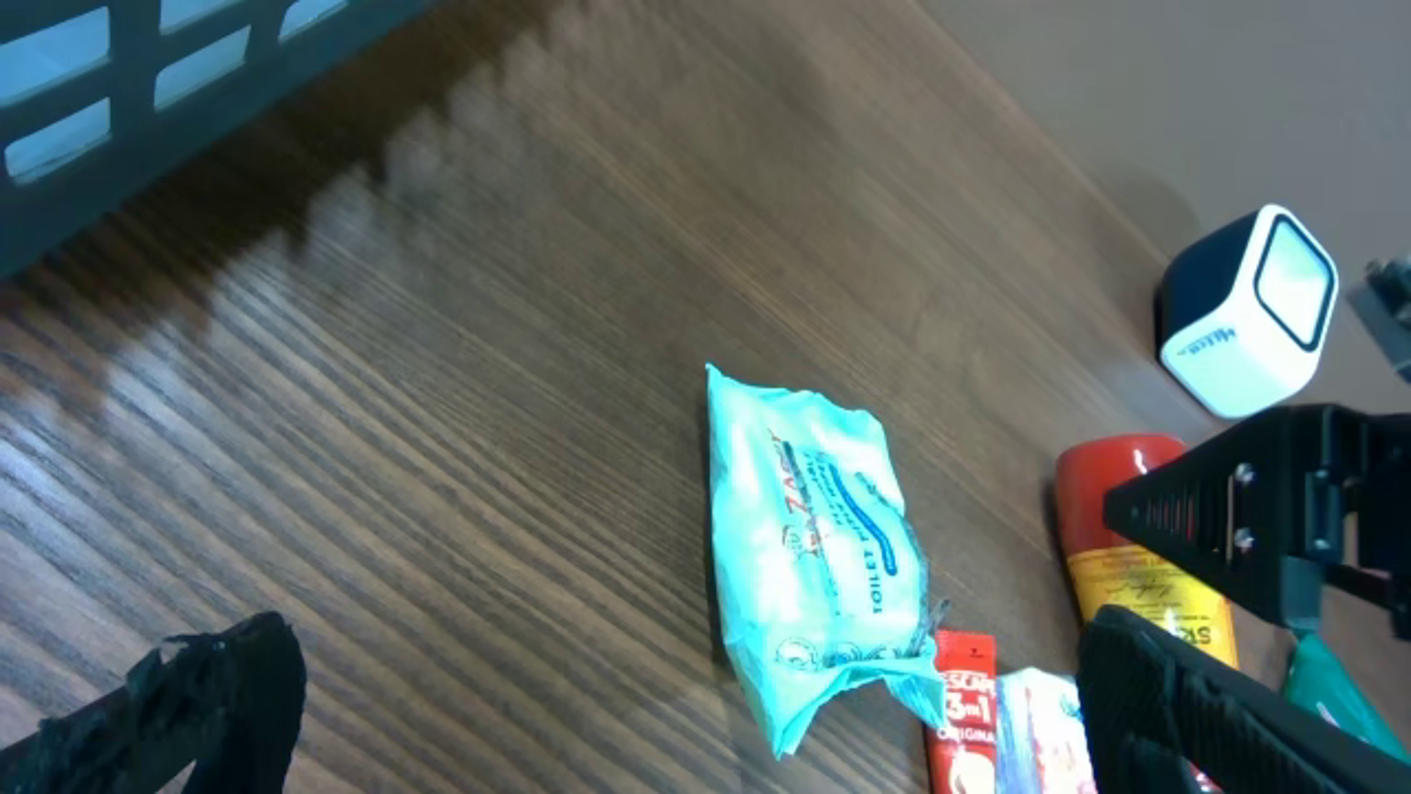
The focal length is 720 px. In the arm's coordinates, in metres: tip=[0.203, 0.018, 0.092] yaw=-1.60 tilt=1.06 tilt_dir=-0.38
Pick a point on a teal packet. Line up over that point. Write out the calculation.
Teal packet: at (821, 563)
Spot straight below the gripper: (471, 714)
Offset right in the picture ≈ 0.085 m
Offset up in the picture ≈ 0.043 m
Picture right, in the arm's axes = (cos(yaw), sin(yaw)) = (cos(-1.60), sin(-1.60)) = (-0.029, -1.000)
Picture up, in the arm's axes = (-sin(yaw), cos(yaw)) = (1.000, -0.029)
Move = offset right × picture right + offset up × picture up = 0.085 × (-0.029, -1.000) + 0.043 × (1.000, -0.029) = (0.041, -0.086) m
Goal = tip + move = (0.203, 0.018) + (0.041, -0.086) = (0.244, -0.068) m
Length of the move = √(0.041² + (-0.086)²) = 0.095 m
Already lined up (within 0.02 m)? 0.095 ≥ 0.02, so no
